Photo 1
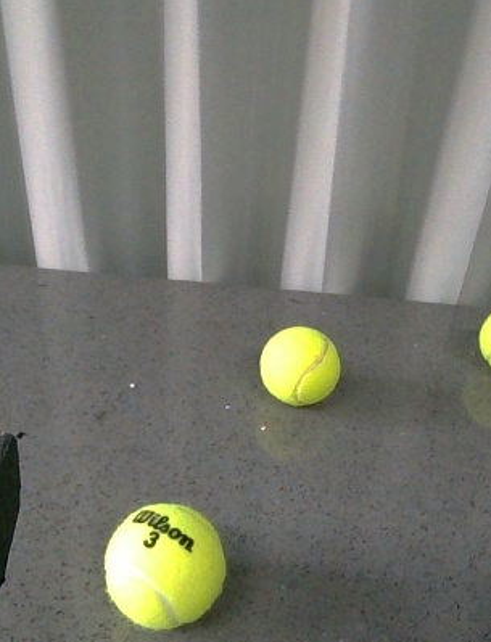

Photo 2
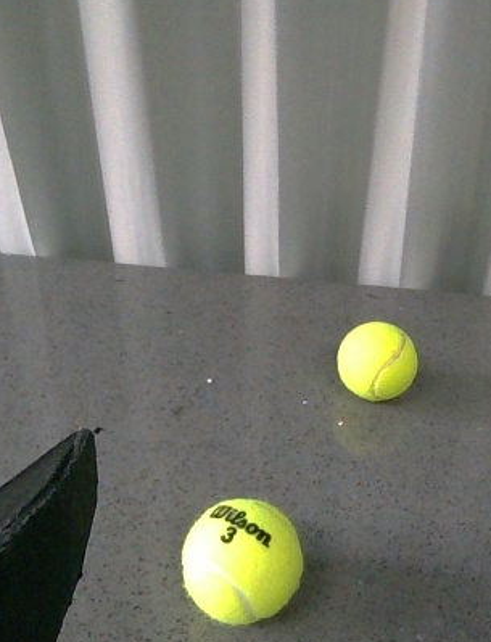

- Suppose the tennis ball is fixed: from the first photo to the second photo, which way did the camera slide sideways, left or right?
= left
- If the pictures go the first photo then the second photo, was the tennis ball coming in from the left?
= yes
